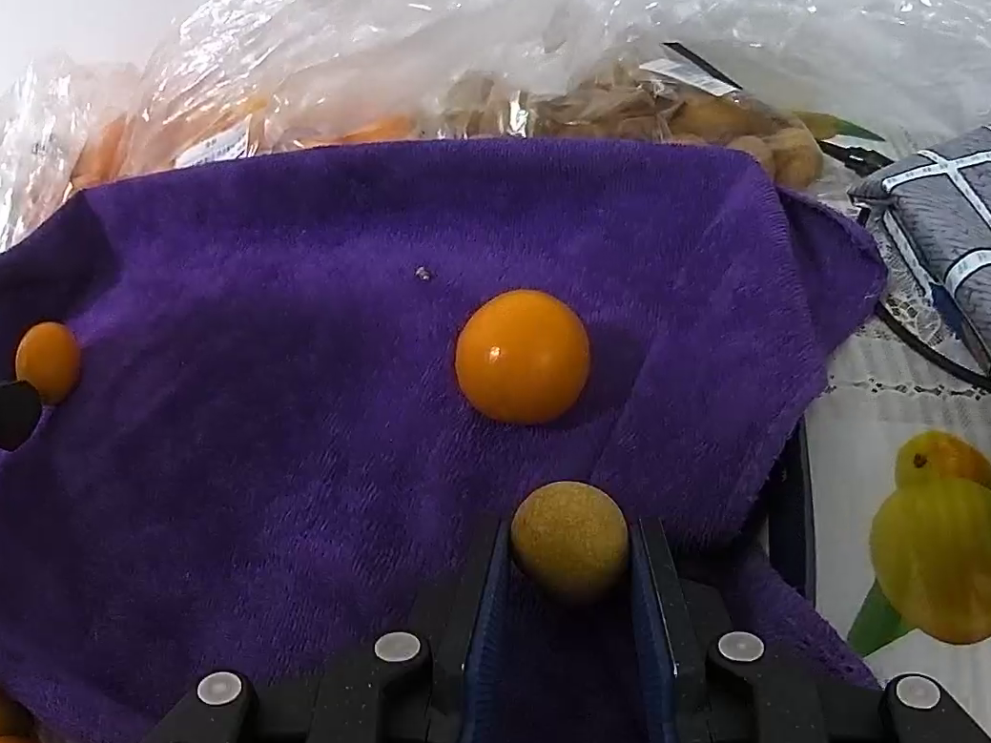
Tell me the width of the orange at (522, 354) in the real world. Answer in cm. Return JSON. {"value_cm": 3.3}
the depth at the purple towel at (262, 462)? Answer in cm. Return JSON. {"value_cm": 15.1}
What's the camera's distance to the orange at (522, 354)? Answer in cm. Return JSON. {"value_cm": 13.9}
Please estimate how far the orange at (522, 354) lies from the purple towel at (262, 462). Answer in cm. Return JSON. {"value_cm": 8.3}
